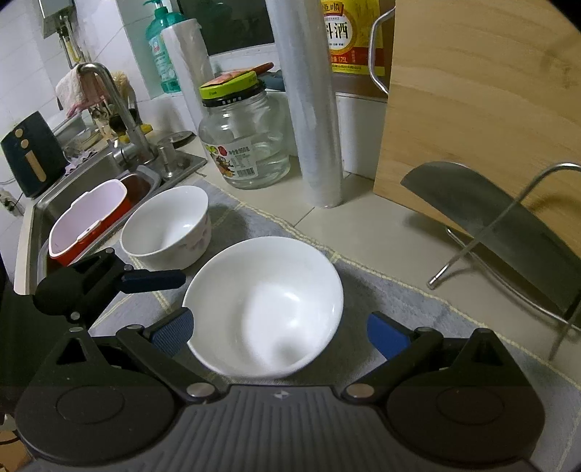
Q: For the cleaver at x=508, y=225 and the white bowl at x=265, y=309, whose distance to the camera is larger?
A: the white bowl
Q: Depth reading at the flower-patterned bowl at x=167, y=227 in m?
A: 0.306 m
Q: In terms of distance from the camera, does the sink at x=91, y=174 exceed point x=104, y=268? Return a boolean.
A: true
